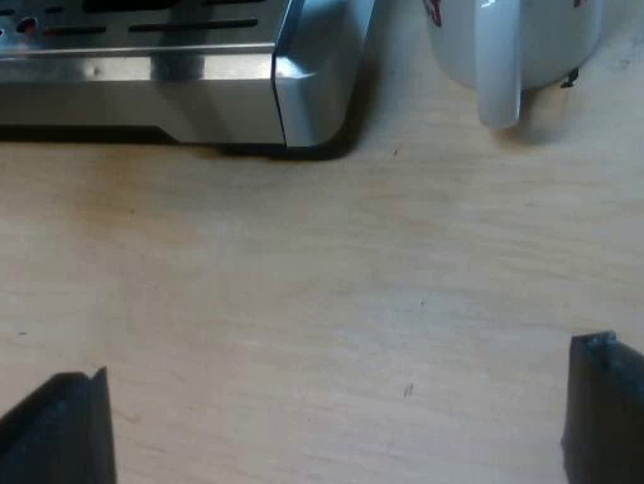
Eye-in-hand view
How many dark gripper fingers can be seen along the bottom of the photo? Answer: There are two dark gripper fingers.
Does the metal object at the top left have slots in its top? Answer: Yes, there are dark slots cut into its top.
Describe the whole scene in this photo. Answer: A pale wooden surface with a few small dark marks fills most of the view. At the top left is part of a shiny metal appliance with a slotted top, and at the top right is part of a white mug with its handle towards the camera. Two dark gripper fingers poke in at the bottom corners.
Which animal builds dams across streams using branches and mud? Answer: The beaver builds dams from branches and mud.
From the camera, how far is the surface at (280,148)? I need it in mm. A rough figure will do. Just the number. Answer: 380
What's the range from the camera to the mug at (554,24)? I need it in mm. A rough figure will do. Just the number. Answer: 327
